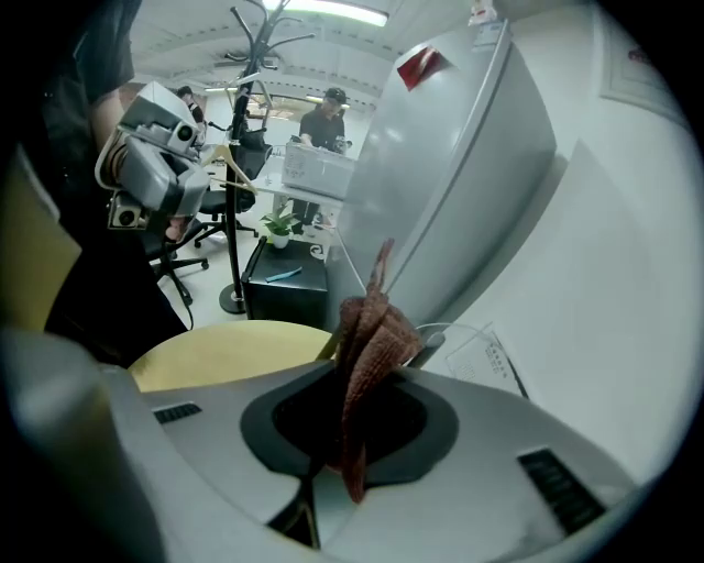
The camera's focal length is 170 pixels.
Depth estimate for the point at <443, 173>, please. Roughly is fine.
0.28 metres
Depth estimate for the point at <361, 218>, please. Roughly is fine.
0.58 metres
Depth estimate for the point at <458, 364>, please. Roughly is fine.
0.47 metres
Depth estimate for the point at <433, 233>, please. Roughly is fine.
0.40 metres
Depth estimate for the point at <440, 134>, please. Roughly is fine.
0.26 metres
